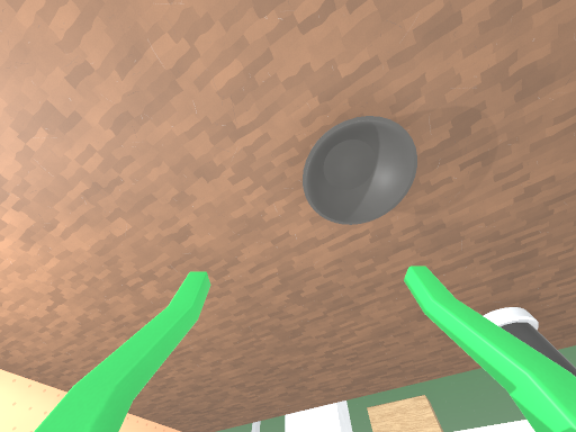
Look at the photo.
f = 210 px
1. How do pixel (77, 321) and pixel (379, 196) compare, which is closer to the camera?
pixel (379, 196)
2. How do pixel (403, 137) and the bowl at (359, 170) compare, which is closer to the camera?
pixel (403, 137)
3. How do pixel (111, 244) and pixel (471, 288) compare, which is closer to the camera?
pixel (111, 244)
4. How do pixel (450, 344) and pixel (358, 259) compare, which is closer to the camera?
pixel (358, 259)
5. How far does the bowl at (359, 170) sit from pixel (111, 244) in m?
0.324 metres
6. Between pixel (379, 196) and pixel (77, 321), how far is it in m?
0.525 metres
7. what's the real distance pixel (471, 288) to pixel (450, 344)
[m]
0.168 metres
8. Distance of pixel (403, 137) relative to pixel (358, 259) in m?
0.172 metres
